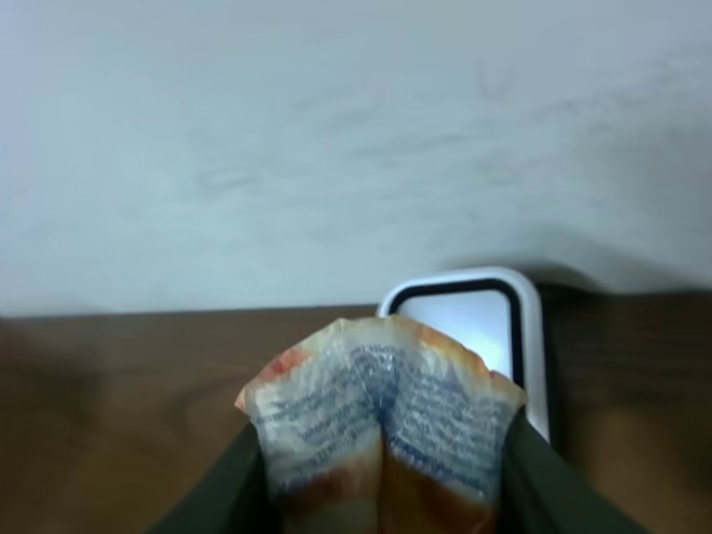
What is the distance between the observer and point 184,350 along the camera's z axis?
47.4cm

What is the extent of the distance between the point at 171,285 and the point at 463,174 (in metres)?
0.328

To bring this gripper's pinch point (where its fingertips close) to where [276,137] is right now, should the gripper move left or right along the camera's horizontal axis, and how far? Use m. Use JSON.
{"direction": "left", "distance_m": 0.046}

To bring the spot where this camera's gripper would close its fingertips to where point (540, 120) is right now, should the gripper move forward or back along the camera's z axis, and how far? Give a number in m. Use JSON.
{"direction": "forward", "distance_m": 0.114}

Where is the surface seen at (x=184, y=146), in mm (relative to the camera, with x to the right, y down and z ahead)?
(-104, -73, 294)

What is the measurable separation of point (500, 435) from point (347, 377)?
26mm

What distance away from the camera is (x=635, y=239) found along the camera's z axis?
0.249 m

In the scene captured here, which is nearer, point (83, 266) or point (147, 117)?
point (147, 117)

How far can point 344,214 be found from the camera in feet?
0.989

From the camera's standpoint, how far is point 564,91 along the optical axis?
0.639ft

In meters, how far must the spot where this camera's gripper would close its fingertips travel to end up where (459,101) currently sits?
0.166

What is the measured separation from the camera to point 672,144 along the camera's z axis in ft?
0.653

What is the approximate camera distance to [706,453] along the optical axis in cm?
22.3

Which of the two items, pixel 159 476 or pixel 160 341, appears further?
pixel 160 341

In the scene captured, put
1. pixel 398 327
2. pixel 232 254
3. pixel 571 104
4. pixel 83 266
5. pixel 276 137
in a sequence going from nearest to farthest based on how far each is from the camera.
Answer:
pixel 398 327, pixel 571 104, pixel 276 137, pixel 232 254, pixel 83 266

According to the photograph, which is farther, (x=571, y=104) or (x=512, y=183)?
(x=512, y=183)

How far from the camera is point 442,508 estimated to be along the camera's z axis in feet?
0.248

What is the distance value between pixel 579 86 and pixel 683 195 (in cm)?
7.8

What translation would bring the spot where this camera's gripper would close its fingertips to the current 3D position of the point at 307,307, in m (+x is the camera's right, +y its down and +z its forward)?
(-0.045, 0.001, 0.327)

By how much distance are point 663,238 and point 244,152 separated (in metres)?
0.234

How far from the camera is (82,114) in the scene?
0.300 m

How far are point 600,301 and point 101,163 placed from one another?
344 mm

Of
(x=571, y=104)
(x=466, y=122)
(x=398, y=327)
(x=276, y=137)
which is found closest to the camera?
(x=398, y=327)

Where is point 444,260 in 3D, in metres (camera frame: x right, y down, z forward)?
(0.057, -0.004, 0.311)

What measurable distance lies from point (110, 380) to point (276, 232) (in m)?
0.294

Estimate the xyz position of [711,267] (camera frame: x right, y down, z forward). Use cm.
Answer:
(19.0, 0.0, 24.9)

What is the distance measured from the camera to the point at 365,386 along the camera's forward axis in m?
0.080
